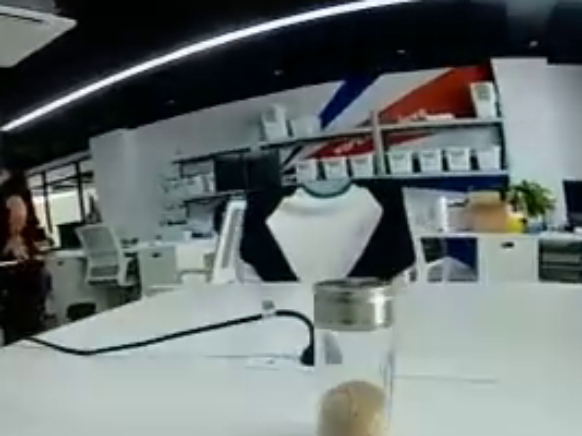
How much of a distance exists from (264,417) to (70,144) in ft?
21.118

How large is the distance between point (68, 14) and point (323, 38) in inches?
108.92

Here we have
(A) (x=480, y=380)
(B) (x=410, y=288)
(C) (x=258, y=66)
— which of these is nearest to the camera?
(A) (x=480, y=380)

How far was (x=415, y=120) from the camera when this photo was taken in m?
5.043

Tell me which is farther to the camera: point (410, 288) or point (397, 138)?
point (397, 138)

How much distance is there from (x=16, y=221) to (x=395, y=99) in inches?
173.70

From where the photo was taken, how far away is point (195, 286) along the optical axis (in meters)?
1.240

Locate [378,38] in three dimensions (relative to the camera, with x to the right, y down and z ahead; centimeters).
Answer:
(111.1, -208.4, 500.4)

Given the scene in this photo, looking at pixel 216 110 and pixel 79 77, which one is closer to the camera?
pixel 79 77

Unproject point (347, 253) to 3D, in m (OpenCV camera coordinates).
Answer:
(0.150, 0.089, 1.210)

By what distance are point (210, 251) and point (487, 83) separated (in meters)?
3.573

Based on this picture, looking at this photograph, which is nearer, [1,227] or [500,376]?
[500,376]

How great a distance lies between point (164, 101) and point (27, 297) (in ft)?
14.336

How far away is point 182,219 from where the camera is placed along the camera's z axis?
231.56 inches

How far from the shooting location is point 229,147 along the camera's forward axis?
19.181 ft

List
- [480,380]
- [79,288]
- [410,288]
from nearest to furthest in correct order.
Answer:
[480,380] → [410,288] → [79,288]

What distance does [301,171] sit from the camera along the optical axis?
5.556 m

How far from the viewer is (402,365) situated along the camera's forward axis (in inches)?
19.43

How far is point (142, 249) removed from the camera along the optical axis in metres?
3.496

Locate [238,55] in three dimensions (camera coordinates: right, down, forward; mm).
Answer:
(-503, -1943, 5242)

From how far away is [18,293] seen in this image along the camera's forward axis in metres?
2.108

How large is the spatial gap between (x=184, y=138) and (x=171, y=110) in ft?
1.489

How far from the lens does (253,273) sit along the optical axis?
49.35 inches
